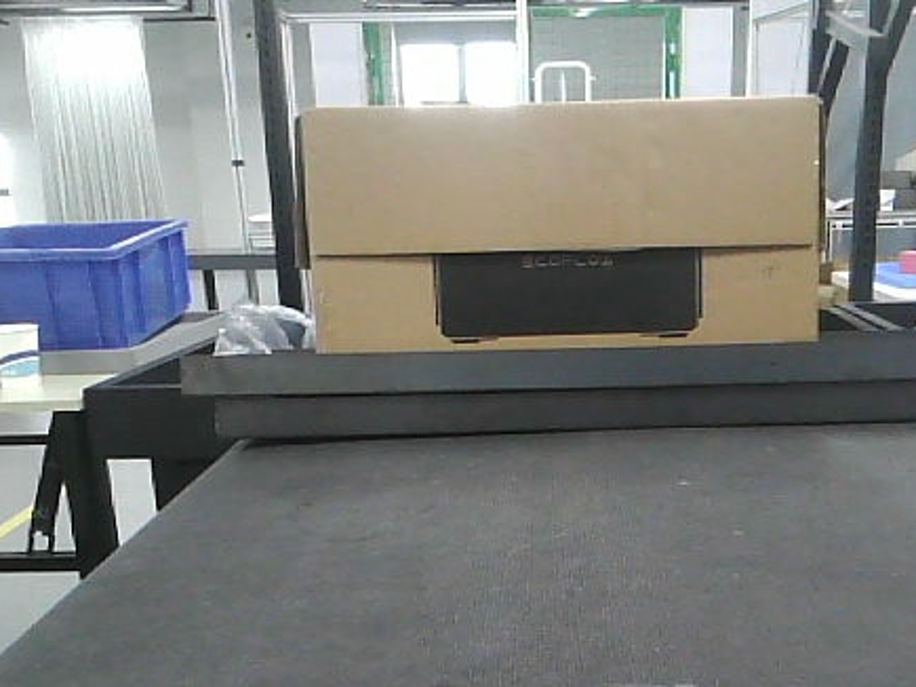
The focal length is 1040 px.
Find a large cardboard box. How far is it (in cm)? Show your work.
Position in the image: (571, 222)
Edges: (308, 232), (818, 218)
Size in the image = √((818 − 308)² + (232 − 218)²) = 510 px
Real size ≈ 49.8 cm
Distance from the camera = focal length × real size / size in the image = 1040 × 49.8 / 510 = 101.6 cm
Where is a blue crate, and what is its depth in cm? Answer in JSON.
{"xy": [108, 283], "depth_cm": 159.4}
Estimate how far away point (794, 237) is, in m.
1.04
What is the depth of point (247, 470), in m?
0.85
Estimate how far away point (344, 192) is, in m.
1.01
